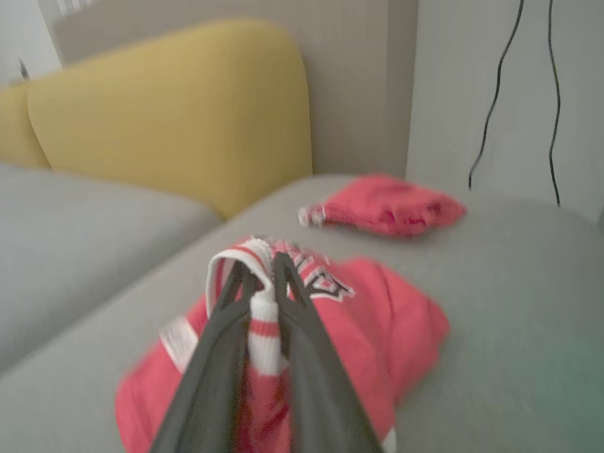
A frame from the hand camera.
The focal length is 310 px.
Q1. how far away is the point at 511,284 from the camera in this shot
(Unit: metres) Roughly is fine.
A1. About 0.33 metres.

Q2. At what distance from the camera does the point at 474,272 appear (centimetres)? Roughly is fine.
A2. About 35 centimetres.

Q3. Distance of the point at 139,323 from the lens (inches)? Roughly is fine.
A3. About 12 inches.

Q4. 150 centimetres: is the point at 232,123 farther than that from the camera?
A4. No.

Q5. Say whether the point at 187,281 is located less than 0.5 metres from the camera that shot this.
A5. Yes.

